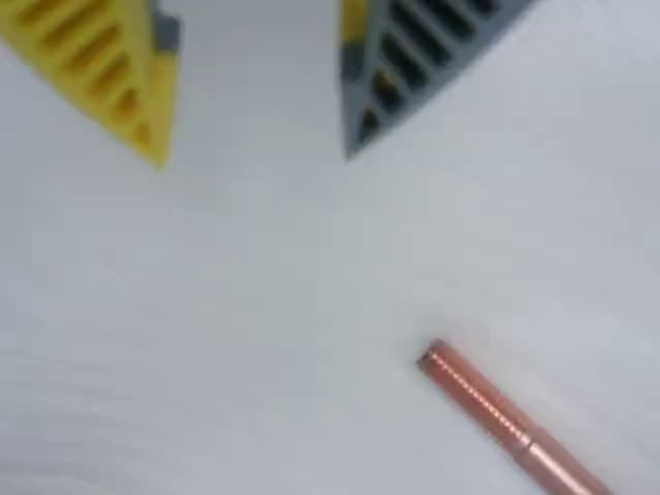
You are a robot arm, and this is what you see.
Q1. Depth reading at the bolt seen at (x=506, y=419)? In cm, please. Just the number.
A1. 18.7

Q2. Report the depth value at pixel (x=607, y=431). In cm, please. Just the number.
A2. 19.2

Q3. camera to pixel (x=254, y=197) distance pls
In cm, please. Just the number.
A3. 19.7

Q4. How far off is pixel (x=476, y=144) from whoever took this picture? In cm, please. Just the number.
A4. 19.3

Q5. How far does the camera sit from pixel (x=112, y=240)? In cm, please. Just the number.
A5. 20.2

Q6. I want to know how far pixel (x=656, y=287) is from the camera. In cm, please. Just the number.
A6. 19.5

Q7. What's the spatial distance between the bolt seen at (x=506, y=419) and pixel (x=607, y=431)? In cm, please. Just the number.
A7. 4.5

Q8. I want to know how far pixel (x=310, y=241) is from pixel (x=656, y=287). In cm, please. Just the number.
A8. 14.6

